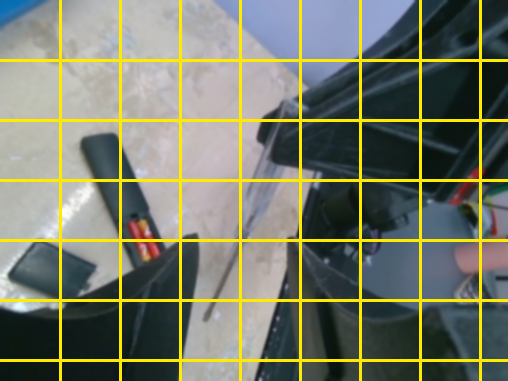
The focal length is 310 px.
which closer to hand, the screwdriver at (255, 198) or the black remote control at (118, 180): the screwdriver
